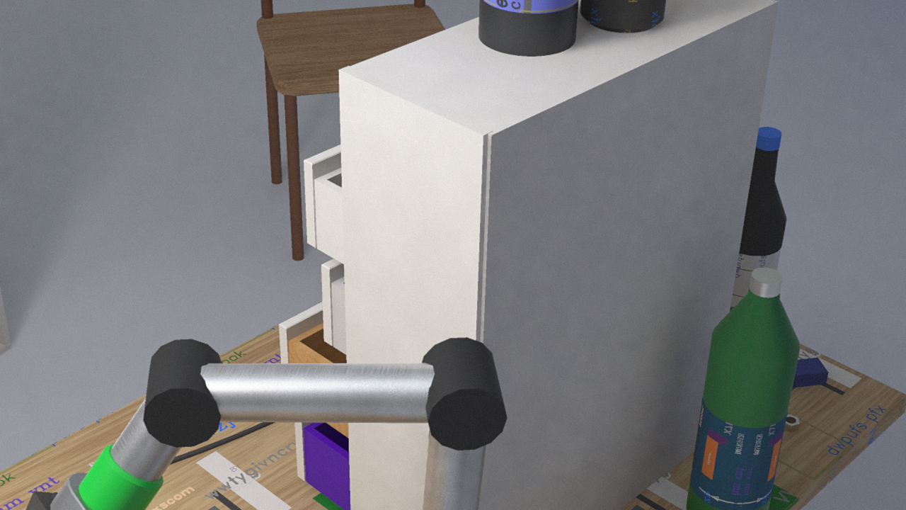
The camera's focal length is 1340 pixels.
### How far does the camera sit from the nut at x=791, y=423, in m? Return JSON.
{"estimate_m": 1.60}

### Which of the bottle at x=744, y=401 and the point at x=849, y=98 is at the greater distance from the camera? Return JSON.
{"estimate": "point at x=849, y=98"}

### In the actual world, the nut at x=791, y=423 is how far from the point at x=558, y=494, in m? Return JSON.
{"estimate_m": 0.38}

### Is the camera closer to the point at x=795, y=407 than to the point at x=101, y=36? Return JSON.
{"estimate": true}

### Estimate depth: the point at x=339, y=491. (in m) Return JSON.
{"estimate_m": 1.45}

### Distance of the point at x=558, y=494 from the lens, in m? Return JSON.
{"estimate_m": 1.36}

